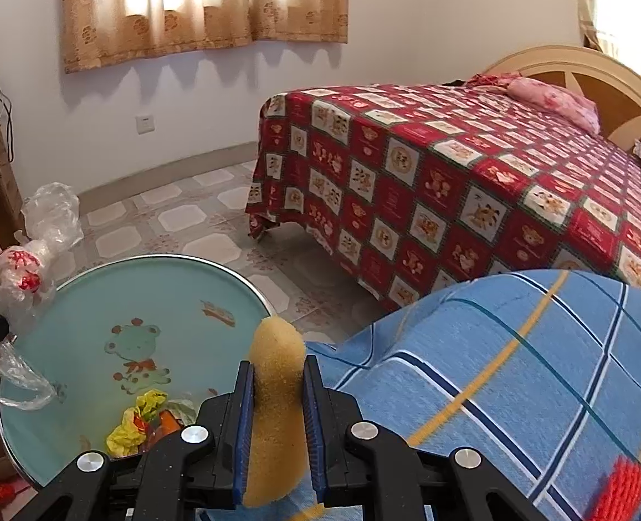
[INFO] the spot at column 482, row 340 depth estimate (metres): 0.21
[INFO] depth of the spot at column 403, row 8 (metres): 1.97
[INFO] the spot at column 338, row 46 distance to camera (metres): 1.86
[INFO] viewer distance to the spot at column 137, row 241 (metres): 1.24
